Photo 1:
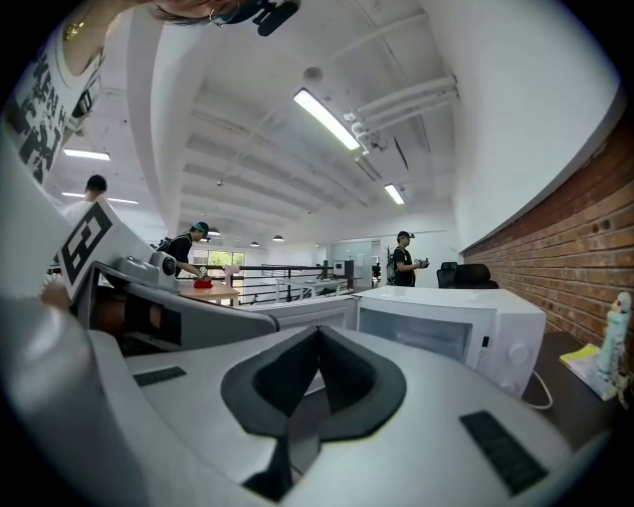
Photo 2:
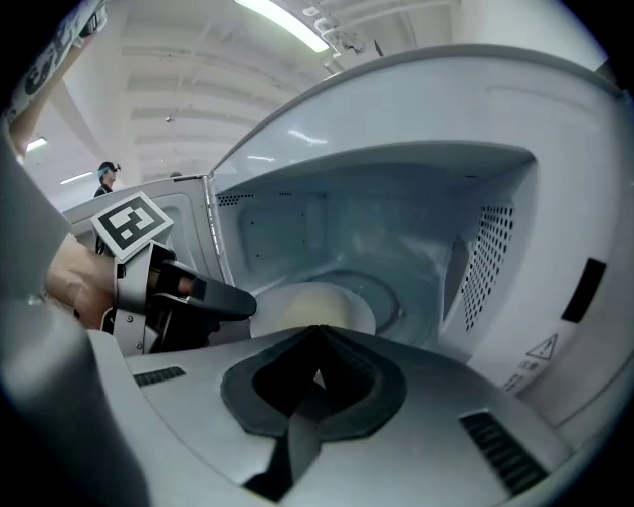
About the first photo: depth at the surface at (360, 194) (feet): 14.4
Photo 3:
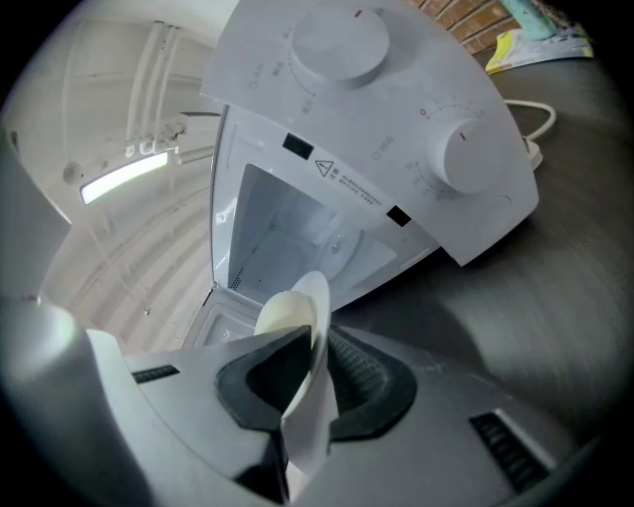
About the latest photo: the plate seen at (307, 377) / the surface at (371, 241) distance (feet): 0.6
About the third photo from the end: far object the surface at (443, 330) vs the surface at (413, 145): surface at (413, 145)
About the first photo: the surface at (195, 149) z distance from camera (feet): 7.3
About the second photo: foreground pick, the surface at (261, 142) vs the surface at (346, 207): surface at (261, 142)
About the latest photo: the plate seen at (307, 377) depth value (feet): 0.3
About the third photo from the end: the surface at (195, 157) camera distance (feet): 8.4
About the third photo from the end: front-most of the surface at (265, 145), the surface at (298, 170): surface at (265, 145)
